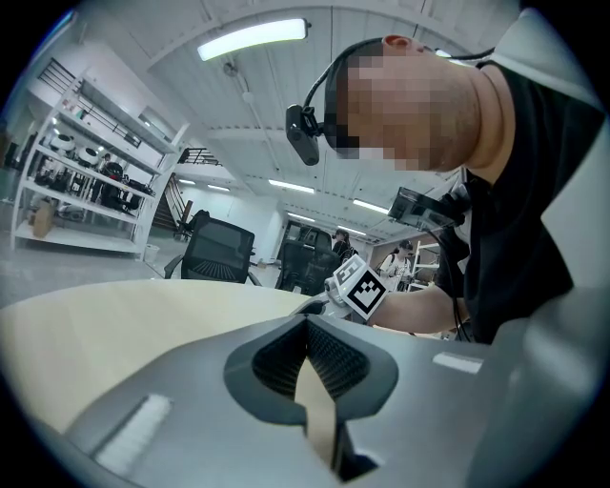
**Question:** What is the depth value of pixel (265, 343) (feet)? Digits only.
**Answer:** 0.2

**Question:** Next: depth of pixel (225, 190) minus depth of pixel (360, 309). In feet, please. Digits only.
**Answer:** 14.3

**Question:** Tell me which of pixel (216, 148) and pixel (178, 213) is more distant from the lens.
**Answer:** pixel (178, 213)

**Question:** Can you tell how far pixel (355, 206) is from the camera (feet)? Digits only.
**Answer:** 14.1

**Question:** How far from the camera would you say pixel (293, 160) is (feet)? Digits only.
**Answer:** 10.6

